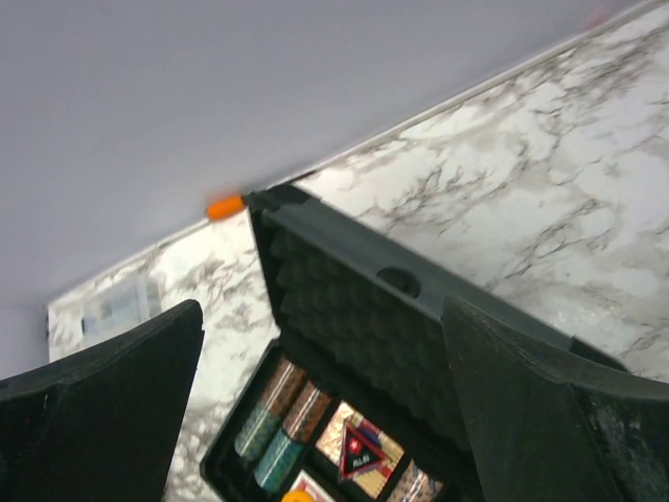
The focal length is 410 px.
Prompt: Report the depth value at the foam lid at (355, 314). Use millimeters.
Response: Roughly 386 millimeters from the viewpoint.

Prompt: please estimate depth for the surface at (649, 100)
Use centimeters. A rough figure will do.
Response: 44 centimeters or so.

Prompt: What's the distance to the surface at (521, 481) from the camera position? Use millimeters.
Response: The camera is 86 millimeters from the surface at (521, 481).

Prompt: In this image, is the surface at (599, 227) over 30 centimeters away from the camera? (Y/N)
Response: Y

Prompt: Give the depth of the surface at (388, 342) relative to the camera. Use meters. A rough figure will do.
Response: Roughly 0.37 meters.

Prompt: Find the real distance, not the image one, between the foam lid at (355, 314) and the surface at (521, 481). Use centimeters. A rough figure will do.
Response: About 30 centimeters, straight-line.

